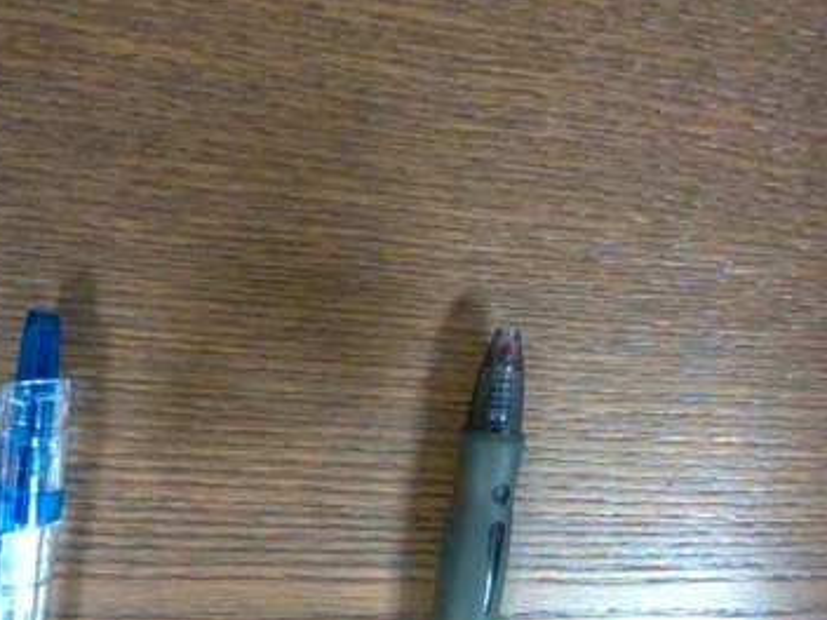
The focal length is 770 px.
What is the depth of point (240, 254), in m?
0.12
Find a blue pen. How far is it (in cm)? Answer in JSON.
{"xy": [19, 440], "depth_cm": 11.7}
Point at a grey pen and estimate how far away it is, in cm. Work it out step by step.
Location: (478, 522)
Edges: (437, 571), (502, 581)
Size in the image = √((502 - 437)² + (581 - 571)²) = 66 px
Physical size ≈ 1.1 cm
Depth = focal length · physical size / size in the image = 770 · 1.1 / 66 = 12.8 cm
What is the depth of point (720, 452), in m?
0.14
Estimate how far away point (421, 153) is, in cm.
12.5
